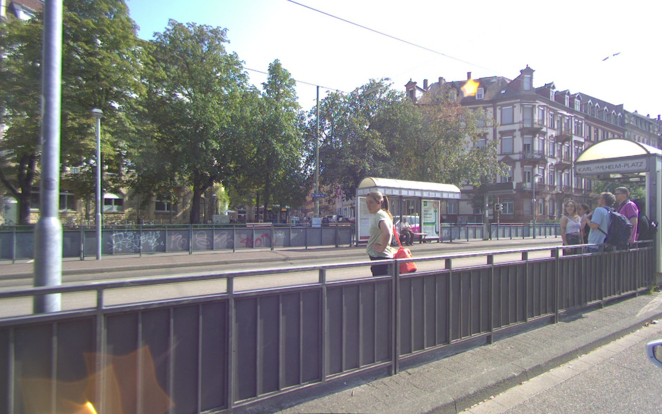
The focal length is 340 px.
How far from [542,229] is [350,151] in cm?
1471

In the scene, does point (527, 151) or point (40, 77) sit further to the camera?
point (527, 151)

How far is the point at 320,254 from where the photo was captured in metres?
11.6

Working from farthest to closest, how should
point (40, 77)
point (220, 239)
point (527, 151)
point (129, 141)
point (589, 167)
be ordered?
point (527, 151)
point (129, 141)
point (220, 239)
point (589, 167)
point (40, 77)

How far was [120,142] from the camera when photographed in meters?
16.9

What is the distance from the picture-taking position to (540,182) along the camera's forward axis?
43.0 meters

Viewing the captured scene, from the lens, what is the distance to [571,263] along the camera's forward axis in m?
4.86

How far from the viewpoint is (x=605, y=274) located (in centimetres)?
548

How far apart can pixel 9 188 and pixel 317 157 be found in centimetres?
2414

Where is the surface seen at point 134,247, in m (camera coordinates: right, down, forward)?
(-6.03, 1.10, 10.31)

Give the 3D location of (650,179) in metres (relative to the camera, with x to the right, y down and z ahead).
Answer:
(6.15, -0.56, 6.60)

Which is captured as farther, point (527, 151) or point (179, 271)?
point (527, 151)

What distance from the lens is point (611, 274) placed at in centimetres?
555

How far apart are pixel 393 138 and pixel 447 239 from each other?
39.2 feet

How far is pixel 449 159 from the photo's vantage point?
29.8m

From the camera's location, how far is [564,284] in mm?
4803

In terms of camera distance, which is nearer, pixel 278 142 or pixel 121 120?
pixel 121 120

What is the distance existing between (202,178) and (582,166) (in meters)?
23.1

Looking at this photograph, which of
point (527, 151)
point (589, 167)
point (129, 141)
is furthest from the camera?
point (527, 151)

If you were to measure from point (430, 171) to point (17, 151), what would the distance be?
3024cm

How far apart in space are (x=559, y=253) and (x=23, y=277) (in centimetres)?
1112

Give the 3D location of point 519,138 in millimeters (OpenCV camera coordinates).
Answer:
(22920, -8393, 41848)

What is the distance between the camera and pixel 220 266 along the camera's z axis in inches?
364
